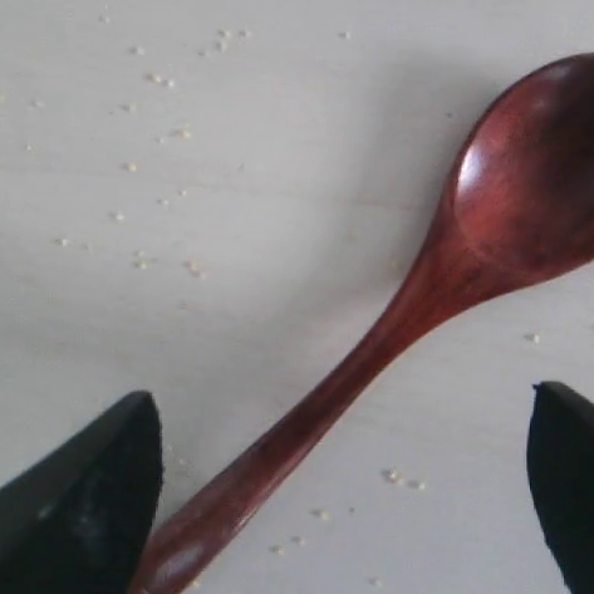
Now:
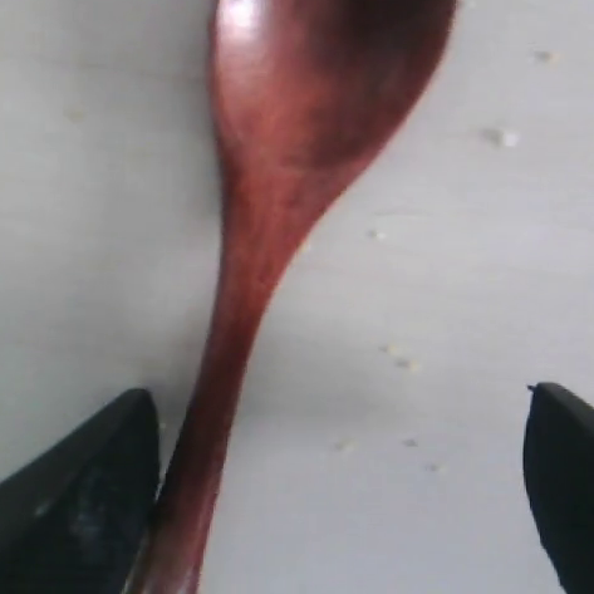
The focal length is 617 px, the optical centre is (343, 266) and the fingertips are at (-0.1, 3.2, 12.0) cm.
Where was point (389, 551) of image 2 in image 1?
out of view
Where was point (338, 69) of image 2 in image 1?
[553, 200]
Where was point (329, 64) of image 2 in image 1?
[548, 193]
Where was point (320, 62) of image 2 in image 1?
[541, 189]
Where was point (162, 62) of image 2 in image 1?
[411, 198]
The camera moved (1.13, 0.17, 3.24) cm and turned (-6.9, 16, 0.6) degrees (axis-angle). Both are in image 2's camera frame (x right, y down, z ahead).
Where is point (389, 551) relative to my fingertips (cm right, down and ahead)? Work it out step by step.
Same point in image 1: out of view, so can't triangulate
Depth by eye ≈ 13.8 cm
Right of the camera = (x - centre x) × depth / focal length = (389 - 343) × 13.8 / 617 = 1.0 cm
Down from the camera = (y - centre y) × depth / focal length = (551 - 266) × 13.8 / 617 = 6.4 cm
Offset = (right, down, depth) - fingertips = (1.0, 6.4, 13.8) - (-0.1, 3.2, 12.0) = (1.1, 3.2, 1.8) cm
Between the fingers? no
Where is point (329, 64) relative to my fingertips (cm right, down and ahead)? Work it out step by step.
Same point in image 1: (548, 193)
Lens distortion: small
With the camera's turn undone = (548, 193) rotated by (6.9, -16, -0.6) degrees = (370, 120)
Shift in y = 120 - 64 = 56 px
Pixels from centre = 120 - 266 = -146 px
Depth = (focal length × move down - pixels from centre × move ahead) / shift = (617 × 0.17 - (-146) × 3.24) / 56 = (104.89 - (-473.04)) / 56 = 577.93 / 56 = 10.3 cm
Right of the camera = (x - centre x) × depth / focal length = (329 - 343) × 10.3 / 617 = -0.2 cm
Down from the camera = (y - centre y) × depth / focal length = (64 - 266) × 10.3 / 617 = -3.4 cm
Offset = (right, down, depth) - fingertips = (-0.2, -3.4, 10.3) - (-0.1, 3.2, 12.0) = (-0.1, -6.6, -1.7) cm
Between the fingers? no
